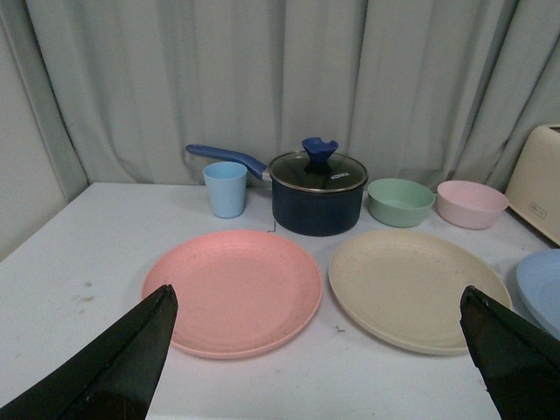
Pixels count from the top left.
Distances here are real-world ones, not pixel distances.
From pixel (150,195) to pixel (276,144) it is 10.7 in.
The range from the camera to pixel (370,244) is 21.1 in.
The distance between the lens and pixel (552,171) is 22.3 in.
In this image, the depth of pixel (276,144) is roughly 26.0 in.
Of pixel (125,168) and pixel (101,401), the camera is farther from pixel (125,168).
